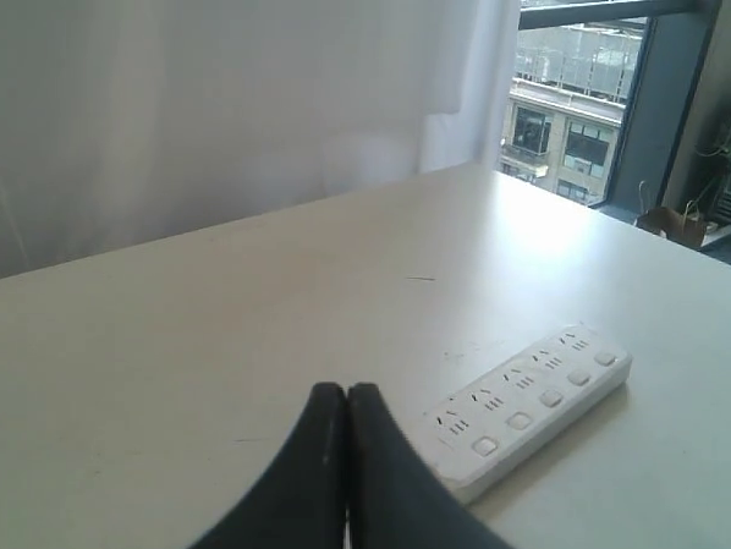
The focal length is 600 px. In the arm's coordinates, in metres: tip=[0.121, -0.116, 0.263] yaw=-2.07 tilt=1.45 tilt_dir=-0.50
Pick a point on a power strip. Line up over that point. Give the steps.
Power strip: pixel (509, 412)
Spot straight below the gripper: below the picture
Offset right in the picture ~ 0.133 m
Offset up in the picture ~ 0.270 m
Picture right, in the arm's axes = (cos(yaw), sin(yaw)) = (cos(-2.07), sin(-2.07)) = (-0.479, -0.878)
Picture up, in the arm's axes = (-sin(yaw), cos(yaw)) = (0.878, -0.479)
Move = offset right * picture right + offset up * picture up = 0.133 * (-0.479, -0.878) + 0.270 * (0.878, -0.479) = (0.173, -0.246) m
New position = tip + move = (0.121, -0.116) + (0.173, -0.246) = (0.294, -0.362) m
Distance to move = sqrt(0.173**2 + (-0.246)**2) = 0.301 m
Lined up to begin with (within 0.02 m)? 0.301 >= 0.02, so no
